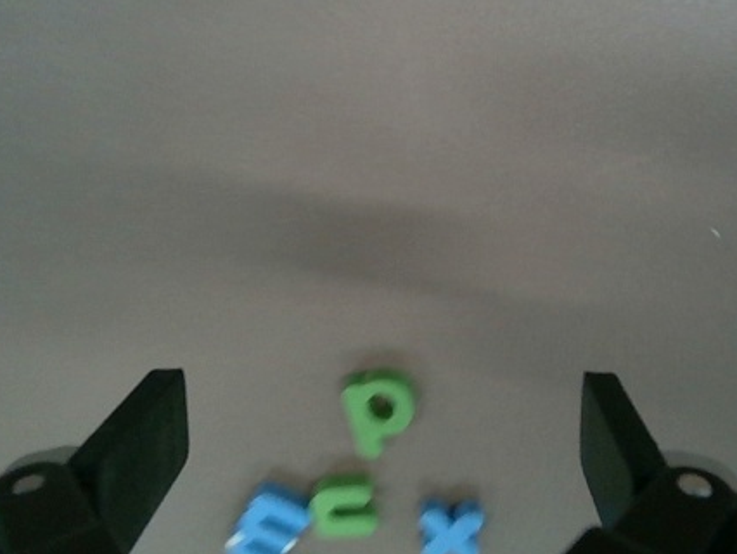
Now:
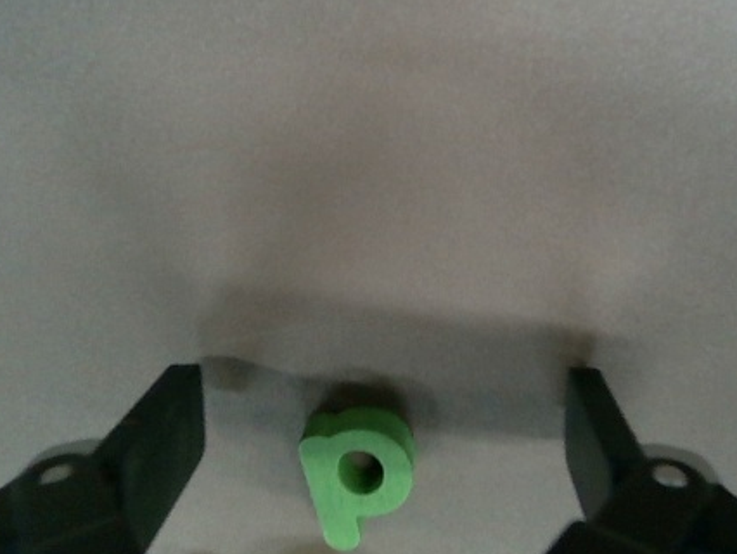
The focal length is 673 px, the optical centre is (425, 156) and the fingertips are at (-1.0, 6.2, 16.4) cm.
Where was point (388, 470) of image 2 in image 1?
[398, 404]
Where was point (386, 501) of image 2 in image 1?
[398, 424]
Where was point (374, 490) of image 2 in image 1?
[390, 418]
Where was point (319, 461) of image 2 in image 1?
[354, 402]
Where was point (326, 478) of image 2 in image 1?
[359, 412]
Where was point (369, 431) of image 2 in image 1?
[384, 381]
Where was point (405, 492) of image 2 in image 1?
[409, 418]
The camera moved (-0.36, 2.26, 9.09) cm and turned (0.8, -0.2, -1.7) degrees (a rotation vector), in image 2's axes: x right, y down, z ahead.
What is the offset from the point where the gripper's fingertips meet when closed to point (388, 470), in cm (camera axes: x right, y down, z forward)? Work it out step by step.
Match in image 1: (398, 404)
Lens distortion: small
With the camera's turn undone = (398, 404) rotated by (-0.8, 0.2, 1.7) degrees = (393, 414)
Disparity in y = 414 − 470 = -56 px
Pixels from centre = 414 − 156 = 258 px
Depth = (focal length × move down − pixels from centre × move ahead) ÷ disparity = (673 × 2.26 − 258 × 9.09) ÷ (-56) = (1520.98 − 2345.22) ÷ (-56) = -824.24 ÷ (-56) = 14.7 cm
Right of the camera = (x − centre x) × depth ÷ focal length = (388 − 425) × 14.7 ÷ 673 = -0.8 cm
Down from the camera = (y − centre y) × depth ÷ focal length = (470 − 156) × 14.7 ÷ 673 = 6.9 cm
Offset = (right, down, depth) − fingertips = (-0.8, 6.9, 14.7) − (-1.0, 6.2, 16.4) = (0.2, 0.7, -1.7) cm
Between the fingers? yes
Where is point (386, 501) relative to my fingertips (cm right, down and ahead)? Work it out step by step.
Match in image 1: (398, 424)
Lens distortion: small
With the camera's turn undone = (398, 424) rotated by (-0.8, 0.2, 1.7) degrees = (392, 434)
Disparity in y = 434 − 501 = -67 px
Pixels from centre = 434 − 156 = 278 px
Depth = (focal length × move down − pixels from centre × move ahead) ÷ disparity = (673 × 2.26 − 278 × 9.09) ÷ (-67) = (1520.98 − 2527.02) ÷ (-67) = -1006.04 ÷ (-67) = 15.0 cm
Right of the camera = (x − centre x) × depth ÷ focal length = (386 − 425) × 15.0 ÷ 673 = -0.9 cm
Down from the camera = (y − centre y) × depth ÷ focal length = (501 − 156) × 15.0 ÷ 673 = 7.7 cm
Offset = (right, down, depth) − fingertips = (-0.9, 7.7, 15.0) − (-1.0, 6.2, 16.4) = (0.1, 1.5, -1.4) cm
Between the fingers? maybe
